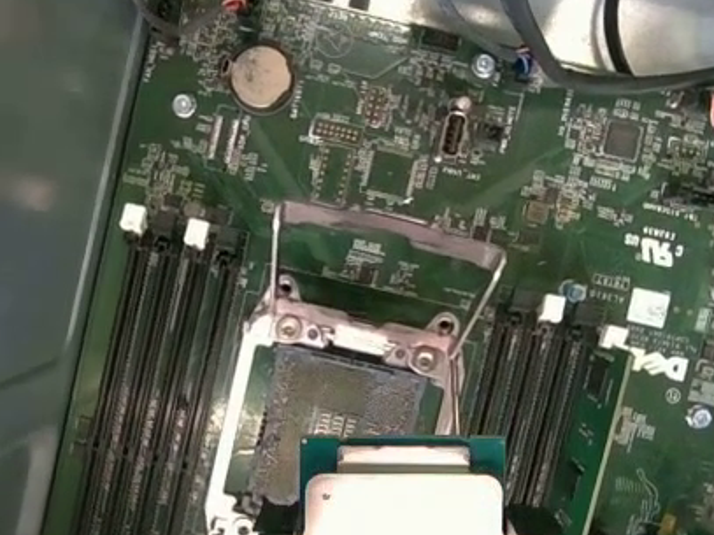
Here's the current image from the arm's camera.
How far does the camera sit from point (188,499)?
In camera coordinates, point (188,499) has a depth of 24.0 cm.
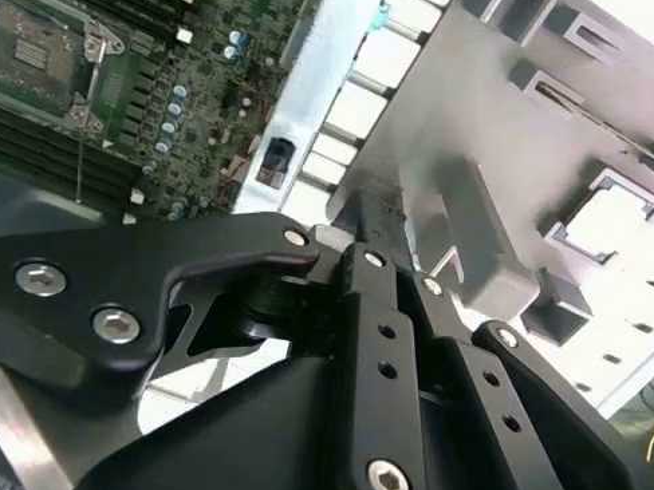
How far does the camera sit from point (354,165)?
In camera coordinates, point (354,165) has a depth of 37.0 cm.
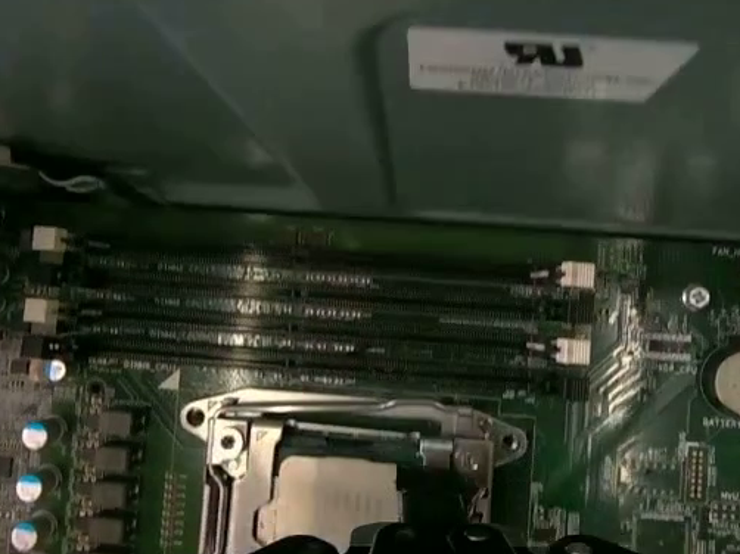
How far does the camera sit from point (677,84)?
In camera coordinates, point (677,84) has a depth of 6.9 cm.
